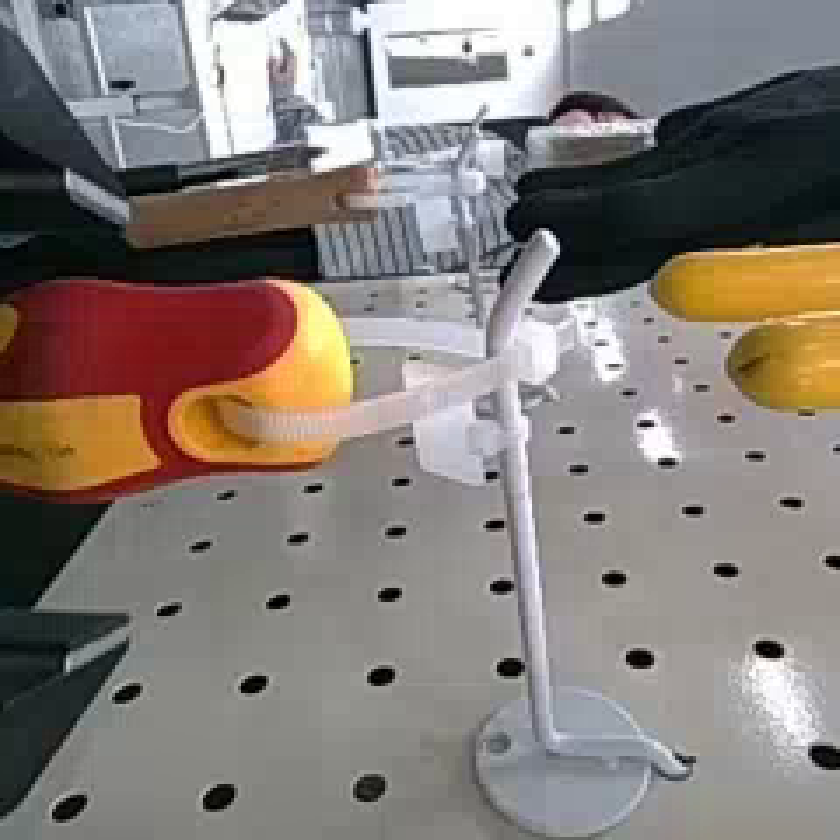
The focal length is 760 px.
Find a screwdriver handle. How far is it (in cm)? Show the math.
Pixel: (57, 390)
Opposite edges: (92, 281), (92, 498)
Size in the image = 498 - 281 = 217 px
Physical size ≈ 2.9 cm
Distance = focal length · physical size / size in the image = 760 · 2.9 / 217 = 10.2 cm
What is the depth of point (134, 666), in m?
0.180
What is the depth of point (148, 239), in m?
0.269
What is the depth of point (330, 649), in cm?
18.0
